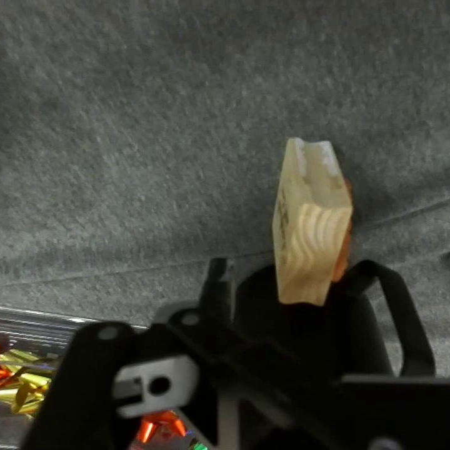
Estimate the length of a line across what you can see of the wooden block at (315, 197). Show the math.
Actual span ≈ 6.6 cm
Endpoints: (297, 302), (325, 141)
Apparent span = sqrt((325 - 297)^2 + (302 - 141)^2) = 163 px
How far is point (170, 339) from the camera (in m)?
0.11
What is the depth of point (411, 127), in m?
0.20
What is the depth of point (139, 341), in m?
0.11
